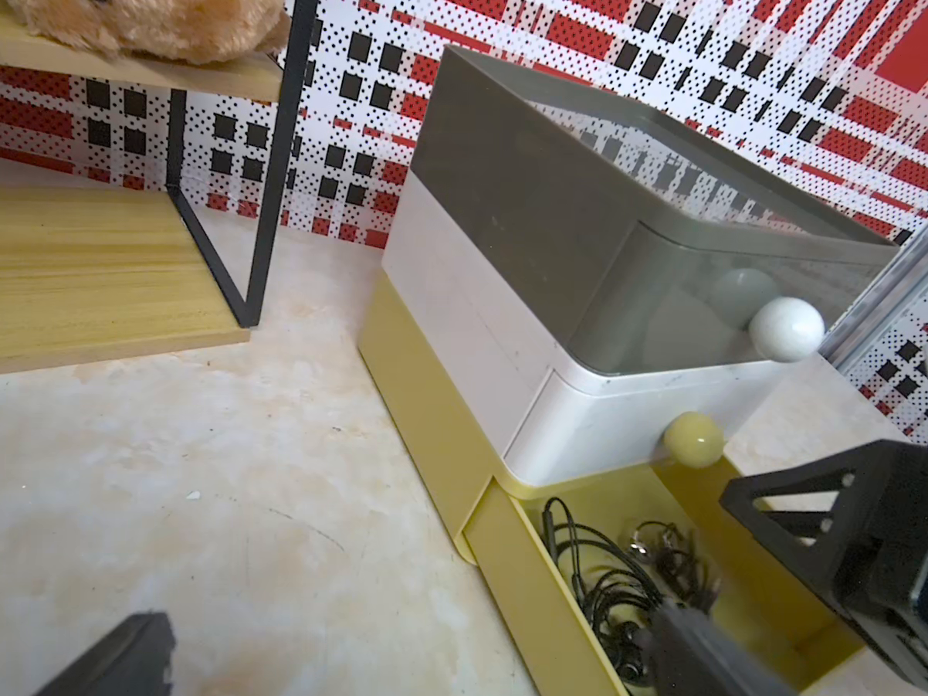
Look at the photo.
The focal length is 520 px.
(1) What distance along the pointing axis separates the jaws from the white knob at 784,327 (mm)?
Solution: Roughly 151 mm.
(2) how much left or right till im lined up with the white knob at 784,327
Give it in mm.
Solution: Right: 170 mm.
